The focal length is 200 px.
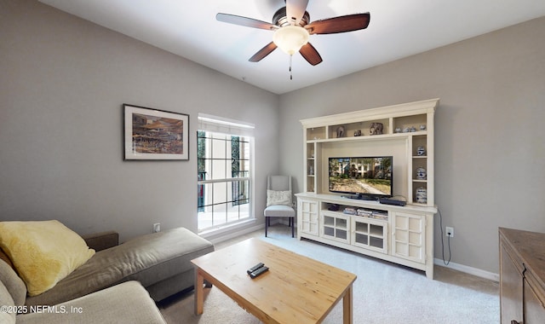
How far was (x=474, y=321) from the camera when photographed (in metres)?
1.61

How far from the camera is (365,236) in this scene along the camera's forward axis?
2.72 meters

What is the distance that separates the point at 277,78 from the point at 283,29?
193 centimetres

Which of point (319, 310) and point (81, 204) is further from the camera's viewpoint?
point (81, 204)

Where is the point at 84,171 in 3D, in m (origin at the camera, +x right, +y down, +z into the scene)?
(-1.92, 0.10, 2.05)

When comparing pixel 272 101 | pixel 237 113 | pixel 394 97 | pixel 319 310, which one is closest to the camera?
pixel 319 310

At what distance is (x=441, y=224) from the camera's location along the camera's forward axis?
2.50m

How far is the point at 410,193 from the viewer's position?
257cm

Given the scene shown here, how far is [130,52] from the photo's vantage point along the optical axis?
2336 mm

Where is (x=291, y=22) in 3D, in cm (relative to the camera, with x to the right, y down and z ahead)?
(15, -110, 159)

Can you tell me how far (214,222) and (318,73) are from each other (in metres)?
2.97

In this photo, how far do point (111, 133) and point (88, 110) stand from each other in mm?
288

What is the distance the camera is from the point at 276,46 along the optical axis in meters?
1.81

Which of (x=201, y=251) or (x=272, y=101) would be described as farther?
(x=272, y=101)

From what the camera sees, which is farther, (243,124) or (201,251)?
(243,124)

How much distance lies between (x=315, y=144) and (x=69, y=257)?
3100 millimetres

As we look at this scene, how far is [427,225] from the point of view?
88.0 inches

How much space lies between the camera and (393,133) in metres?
2.67

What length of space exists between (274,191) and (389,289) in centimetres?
225

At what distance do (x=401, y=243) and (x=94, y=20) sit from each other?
4175mm

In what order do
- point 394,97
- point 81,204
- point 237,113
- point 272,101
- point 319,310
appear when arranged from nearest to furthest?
point 319,310 < point 81,204 < point 394,97 < point 237,113 < point 272,101

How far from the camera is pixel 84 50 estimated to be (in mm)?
2043

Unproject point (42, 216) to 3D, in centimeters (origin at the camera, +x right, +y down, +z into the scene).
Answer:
(-212, 51, 185)
